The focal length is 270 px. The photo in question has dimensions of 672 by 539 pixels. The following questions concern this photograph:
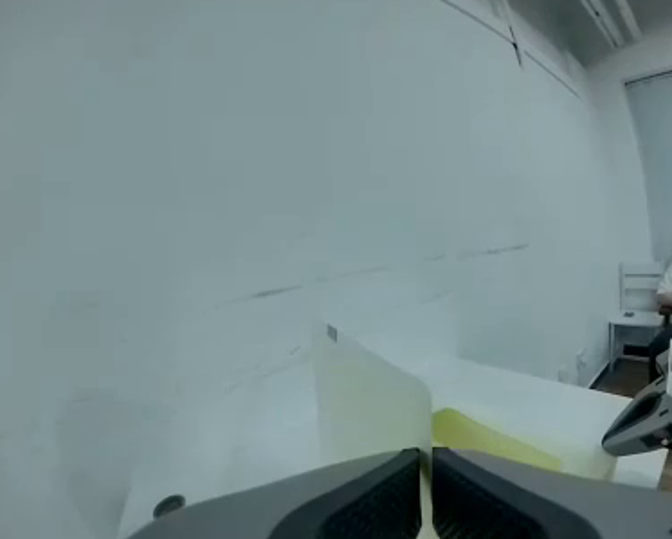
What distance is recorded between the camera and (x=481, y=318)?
802 mm

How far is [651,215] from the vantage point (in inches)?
47.48

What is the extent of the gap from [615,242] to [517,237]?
153.3cm

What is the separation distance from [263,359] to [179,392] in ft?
0.599

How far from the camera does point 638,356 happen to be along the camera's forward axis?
120.4cm

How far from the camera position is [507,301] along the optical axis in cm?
85.8

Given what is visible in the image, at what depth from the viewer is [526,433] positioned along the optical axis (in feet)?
1.074

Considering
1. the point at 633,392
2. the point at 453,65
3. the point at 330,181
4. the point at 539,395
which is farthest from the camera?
the point at 633,392

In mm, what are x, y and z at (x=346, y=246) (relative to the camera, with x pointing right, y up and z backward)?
(25, 56, -659)

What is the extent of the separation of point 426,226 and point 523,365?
2.380ft

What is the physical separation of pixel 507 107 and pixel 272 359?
1.293 m

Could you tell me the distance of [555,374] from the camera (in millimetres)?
975

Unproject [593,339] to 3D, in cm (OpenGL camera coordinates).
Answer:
(160.1, -40.2, -117.2)

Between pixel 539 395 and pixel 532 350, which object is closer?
pixel 539 395

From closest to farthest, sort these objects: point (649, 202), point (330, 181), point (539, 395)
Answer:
point (539, 395) → point (330, 181) → point (649, 202)

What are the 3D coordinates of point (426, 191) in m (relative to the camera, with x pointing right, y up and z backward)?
(0.249, 0.232, -0.758)

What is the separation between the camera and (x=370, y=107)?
0.717 meters

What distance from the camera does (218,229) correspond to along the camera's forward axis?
1.865ft

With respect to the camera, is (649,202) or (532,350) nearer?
(532,350)

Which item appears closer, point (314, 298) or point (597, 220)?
point (314, 298)

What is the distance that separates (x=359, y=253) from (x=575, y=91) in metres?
2.149

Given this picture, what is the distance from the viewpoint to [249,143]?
23.74 inches

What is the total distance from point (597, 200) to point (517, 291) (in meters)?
1.277
